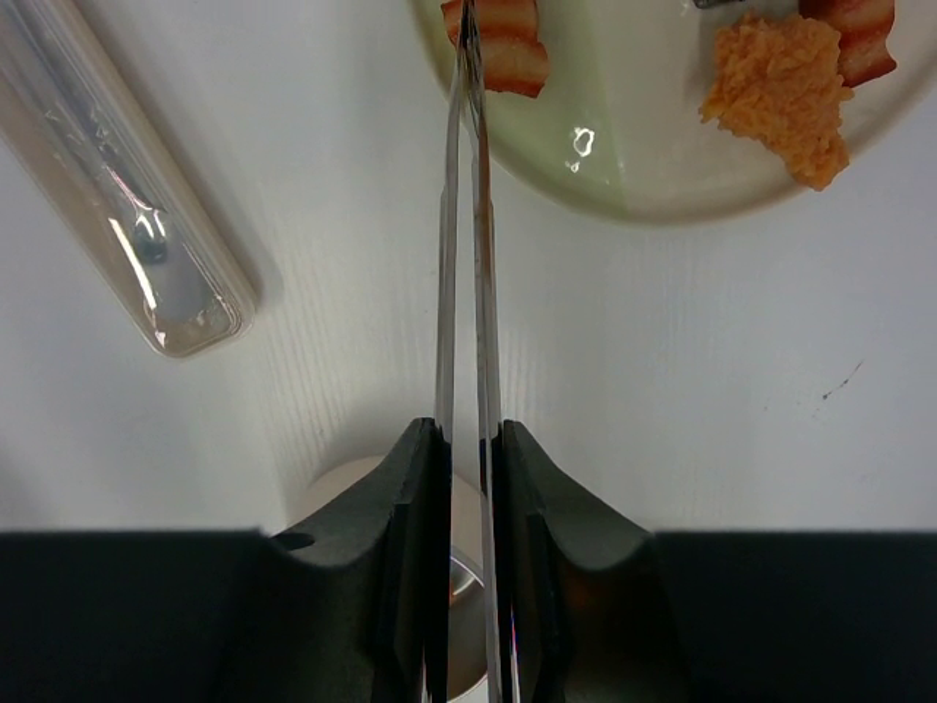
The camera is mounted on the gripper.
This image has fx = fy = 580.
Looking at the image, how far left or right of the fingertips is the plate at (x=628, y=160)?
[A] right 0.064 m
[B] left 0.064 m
A
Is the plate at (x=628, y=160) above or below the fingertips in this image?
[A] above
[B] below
A
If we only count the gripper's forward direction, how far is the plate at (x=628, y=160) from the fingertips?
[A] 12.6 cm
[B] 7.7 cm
A
